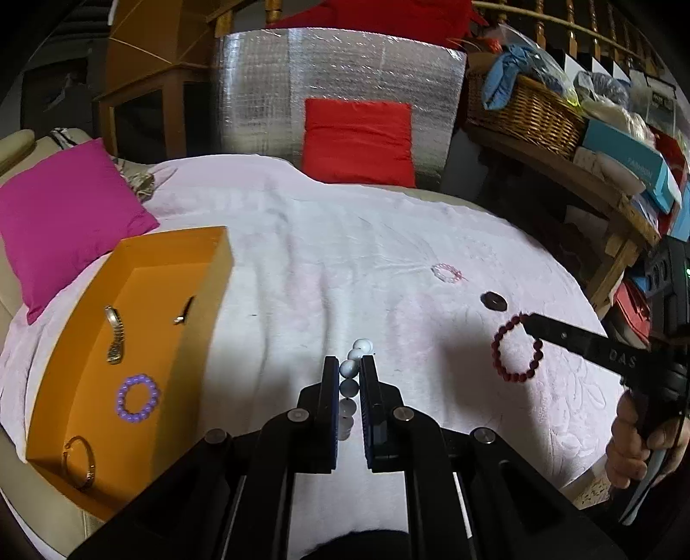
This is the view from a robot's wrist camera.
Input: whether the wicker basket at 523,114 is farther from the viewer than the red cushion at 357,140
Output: nope
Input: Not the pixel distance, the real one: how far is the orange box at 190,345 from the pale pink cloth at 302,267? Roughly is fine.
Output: 199 mm
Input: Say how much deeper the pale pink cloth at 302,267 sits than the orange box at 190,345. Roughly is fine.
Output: 159 mm
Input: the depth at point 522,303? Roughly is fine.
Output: 366 mm
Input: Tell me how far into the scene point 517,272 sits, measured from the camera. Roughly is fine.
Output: 433 mm
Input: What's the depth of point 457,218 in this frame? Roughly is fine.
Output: 571 mm
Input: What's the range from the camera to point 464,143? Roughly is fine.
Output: 927 mm
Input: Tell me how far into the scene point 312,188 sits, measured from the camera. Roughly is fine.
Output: 628 mm
